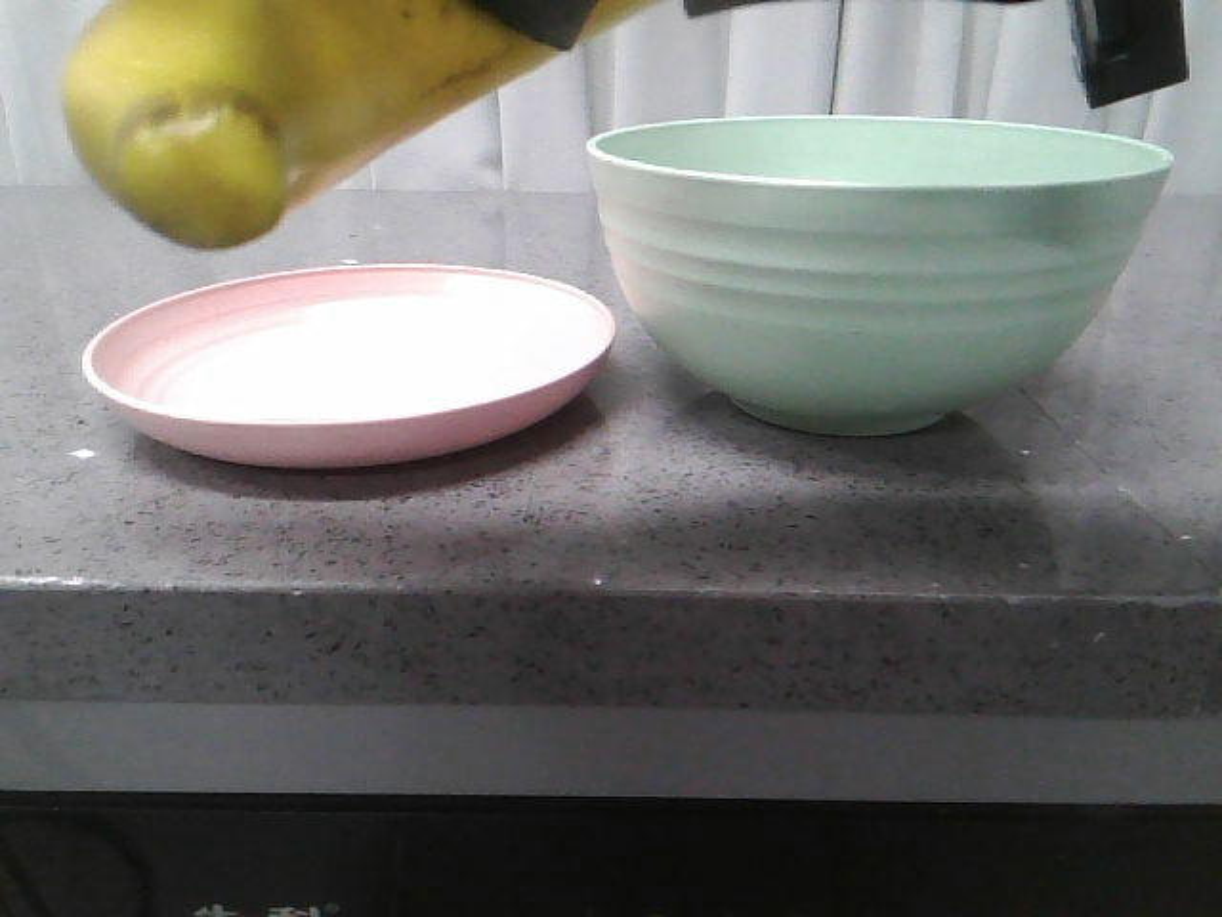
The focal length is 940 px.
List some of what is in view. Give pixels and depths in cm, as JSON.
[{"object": "pink plate", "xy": [224, 369], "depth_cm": 40.0}]
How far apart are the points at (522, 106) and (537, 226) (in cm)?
10.3
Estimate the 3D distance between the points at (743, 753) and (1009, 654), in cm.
8.7
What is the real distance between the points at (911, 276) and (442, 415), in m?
0.144
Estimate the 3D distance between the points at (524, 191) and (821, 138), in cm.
45.1
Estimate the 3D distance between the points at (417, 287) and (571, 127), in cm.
41.2
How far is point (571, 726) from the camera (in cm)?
29.3
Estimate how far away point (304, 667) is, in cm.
26.2
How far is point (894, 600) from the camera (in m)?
0.250
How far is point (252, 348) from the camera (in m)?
0.420
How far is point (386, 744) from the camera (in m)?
0.297
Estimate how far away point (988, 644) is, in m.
0.254
